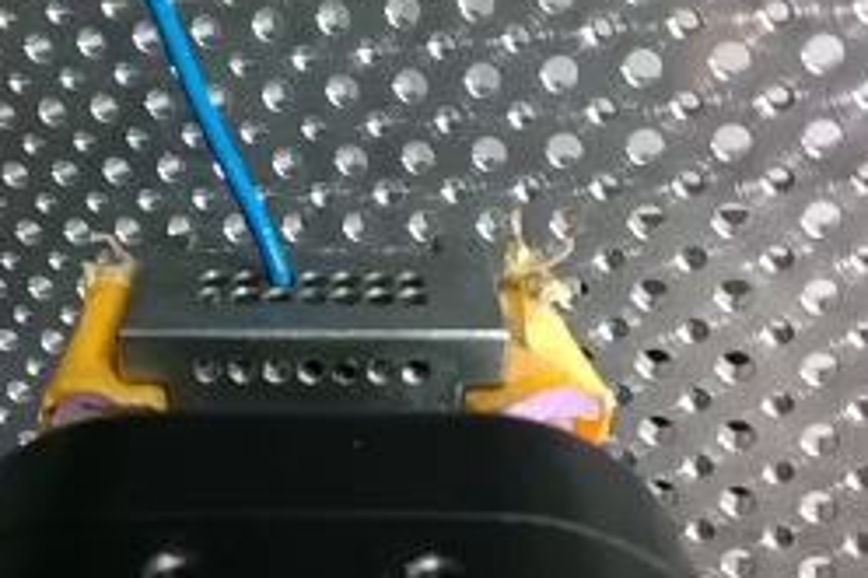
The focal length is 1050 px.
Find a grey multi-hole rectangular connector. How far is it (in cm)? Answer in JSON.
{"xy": [379, 334], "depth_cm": 11.5}
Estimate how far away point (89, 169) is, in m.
0.335
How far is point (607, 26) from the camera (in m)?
0.258
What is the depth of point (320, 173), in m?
0.303
